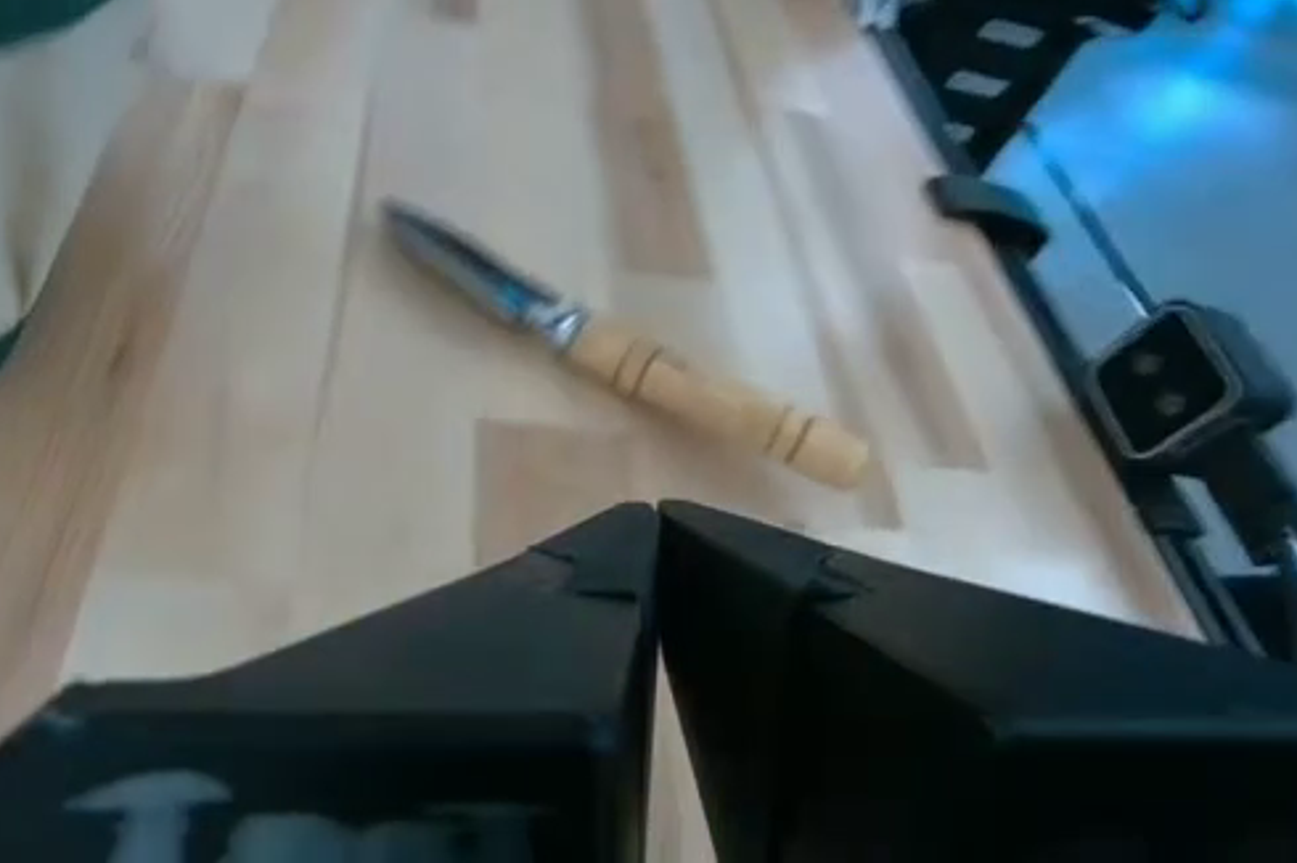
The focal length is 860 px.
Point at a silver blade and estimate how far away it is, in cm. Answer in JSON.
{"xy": [514, 297], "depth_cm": 27.0}
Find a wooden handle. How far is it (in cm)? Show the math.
Pixel: (615, 356)
Edges: (574, 338), (861, 469)
Apparent size = √((861 − 574)² + (469 − 338)²) = 315 px
Actual size ≈ 9.2 cm
Depth = focal length × actual size / apparent size = 860 × 9.2 / 315 = 25.1 cm
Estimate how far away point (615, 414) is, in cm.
26.2
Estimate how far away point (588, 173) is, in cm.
34.0
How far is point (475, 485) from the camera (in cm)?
23.2
